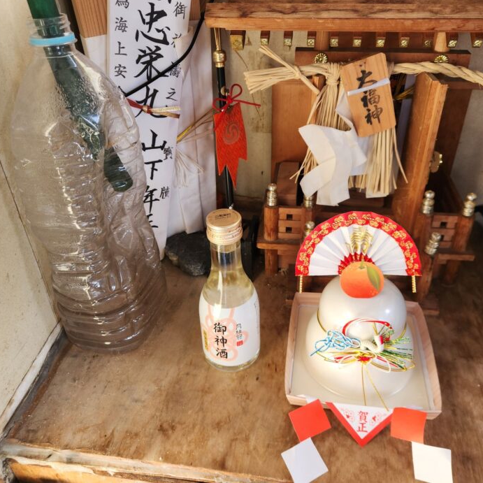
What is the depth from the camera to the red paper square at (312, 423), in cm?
38.2
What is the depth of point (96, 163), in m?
0.364
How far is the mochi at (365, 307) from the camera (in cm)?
40.9
